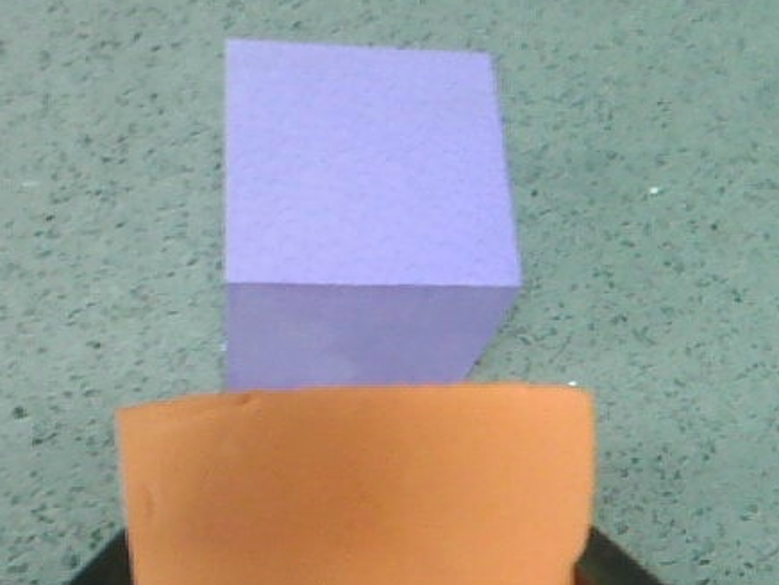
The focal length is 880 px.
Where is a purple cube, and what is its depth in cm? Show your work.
Pixel: (376, 256)
Opposite edges: (226, 214), (511, 214)
Apparent size = 511 - 226 = 285 px
Physical size ≈ 5.7 cm
Depth = focal length · physical size / apparent size = 880 · 5.7 / 285 = 17.6 cm
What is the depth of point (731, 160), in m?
0.27
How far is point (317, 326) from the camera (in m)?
0.18
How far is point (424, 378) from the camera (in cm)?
21.6
